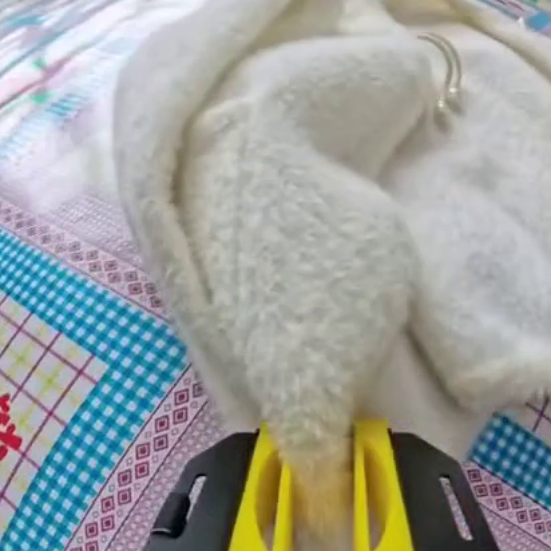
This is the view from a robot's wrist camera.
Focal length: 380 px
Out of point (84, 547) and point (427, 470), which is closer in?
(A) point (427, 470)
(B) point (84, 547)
A
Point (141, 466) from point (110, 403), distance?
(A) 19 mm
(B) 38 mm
B
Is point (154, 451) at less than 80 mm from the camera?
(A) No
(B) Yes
A
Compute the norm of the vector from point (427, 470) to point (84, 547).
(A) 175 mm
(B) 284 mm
A
